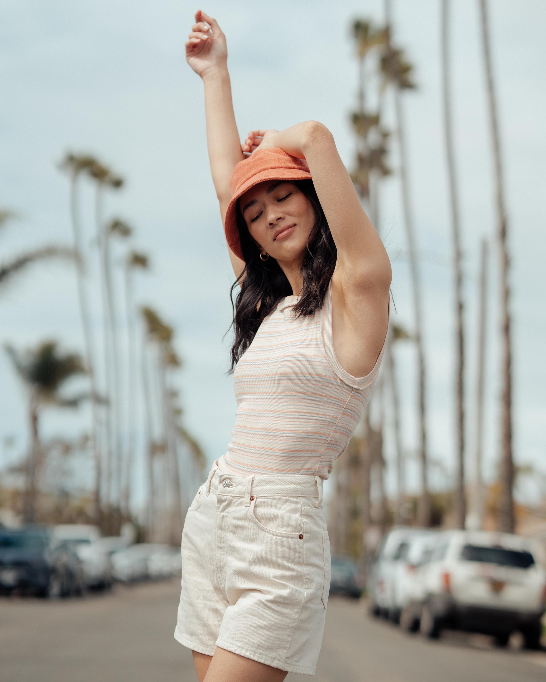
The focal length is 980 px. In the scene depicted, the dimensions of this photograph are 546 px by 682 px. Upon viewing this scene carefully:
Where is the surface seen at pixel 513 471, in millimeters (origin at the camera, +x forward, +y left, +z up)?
(20078, -4929, -2671)

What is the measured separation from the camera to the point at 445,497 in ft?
244

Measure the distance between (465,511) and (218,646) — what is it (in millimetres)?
26917

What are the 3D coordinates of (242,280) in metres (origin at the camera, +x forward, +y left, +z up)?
(3.02, 0.09, 0.19)

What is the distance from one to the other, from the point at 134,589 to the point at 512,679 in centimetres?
2635

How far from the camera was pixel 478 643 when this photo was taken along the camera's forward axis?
15039 mm

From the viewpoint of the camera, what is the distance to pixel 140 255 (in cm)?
6075

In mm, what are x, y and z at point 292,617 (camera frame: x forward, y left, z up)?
(2314, -46, -652)

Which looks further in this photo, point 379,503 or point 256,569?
point 379,503

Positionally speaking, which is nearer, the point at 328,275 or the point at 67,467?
the point at 328,275

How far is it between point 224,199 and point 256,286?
34 centimetres

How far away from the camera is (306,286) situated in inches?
102

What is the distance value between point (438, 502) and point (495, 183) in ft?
180

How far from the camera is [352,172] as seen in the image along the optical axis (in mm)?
38000

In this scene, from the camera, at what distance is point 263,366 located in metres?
2.47

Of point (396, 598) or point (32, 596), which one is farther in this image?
point (32, 596)

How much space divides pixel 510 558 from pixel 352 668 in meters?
4.95

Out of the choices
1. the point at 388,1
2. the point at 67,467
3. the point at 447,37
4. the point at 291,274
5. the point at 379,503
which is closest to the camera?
the point at 291,274

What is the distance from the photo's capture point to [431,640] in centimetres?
1488

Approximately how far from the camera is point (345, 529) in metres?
59.1

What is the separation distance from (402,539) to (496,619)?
686 cm

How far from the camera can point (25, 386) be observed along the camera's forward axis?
4075 centimetres

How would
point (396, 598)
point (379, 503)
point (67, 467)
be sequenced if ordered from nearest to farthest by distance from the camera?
point (396, 598), point (379, 503), point (67, 467)
